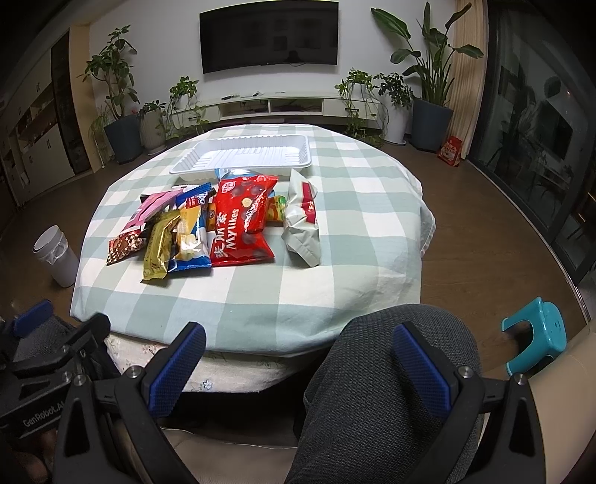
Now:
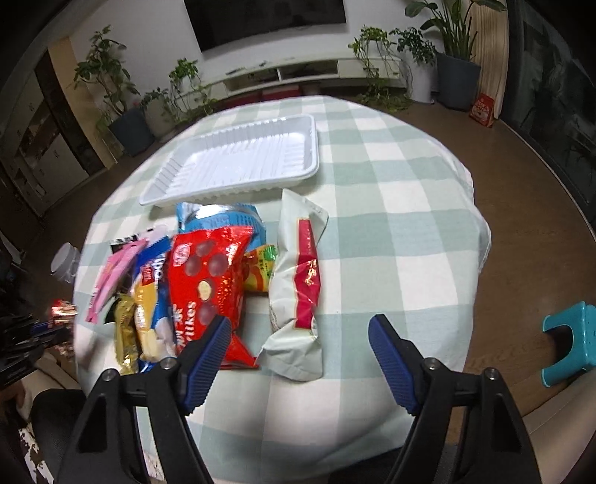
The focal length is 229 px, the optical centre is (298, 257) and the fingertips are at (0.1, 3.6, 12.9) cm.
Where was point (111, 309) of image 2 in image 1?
[148, 228]
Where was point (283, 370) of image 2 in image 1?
[297, 247]
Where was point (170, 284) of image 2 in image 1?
[217, 202]
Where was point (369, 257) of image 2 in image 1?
[344, 210]
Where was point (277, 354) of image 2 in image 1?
[295, 233]
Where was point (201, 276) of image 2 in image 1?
[244, 195]
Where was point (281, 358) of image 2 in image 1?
[297, 236]
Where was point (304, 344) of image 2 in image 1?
[311, 230]
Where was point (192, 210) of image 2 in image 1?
[229, 171]
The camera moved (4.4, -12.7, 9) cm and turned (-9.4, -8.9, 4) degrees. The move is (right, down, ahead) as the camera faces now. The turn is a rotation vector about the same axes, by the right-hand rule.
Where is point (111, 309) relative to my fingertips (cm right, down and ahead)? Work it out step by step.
In image 1: (148, 228)
Lens distortion: too large to triangulate
Depth by eye ~ 18.3 cm
Right of the camera ~ -20.5 cm
Down from the camera ~ 5.8 cm
From the fingertips = (right, down, depth) - fingertips = (-20.5, 5.8, 18.3) - (0.1, 3.6, 12.9) = (-20.6, 2.2, 5.4) cm
Between the fingers? no
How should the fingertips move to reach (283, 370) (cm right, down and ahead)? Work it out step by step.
In image 1: (297, 247)
Lens distortion: small
Corrected for the turn = (297, 247) rotated by (9.4, 8.9, -4) degrees = (331, 207)
Parallax in y = 207 - 370 = -163 px
Pixels from centre = 207 - 257 = -50 px
Depth = (focal length * move down - pixels from centre * move ahead) / parallax = (229 * (-12.7) - (-50) * 9) / (-163) = (-2908.3 - (-450)) / (-163) = -2458.3 / (-163) = 15.1 cm
Right of the camera ~ -1.1 cm
Down from the camera ~ 8.2 cm
From the fingertips = (right, down, depth) - fingertips = (-1.1, 8.2, 15.1) - (0.1, 3.6, 12.9) = (-1.2, 4.6, 2.2) cm
Between the fingers? no
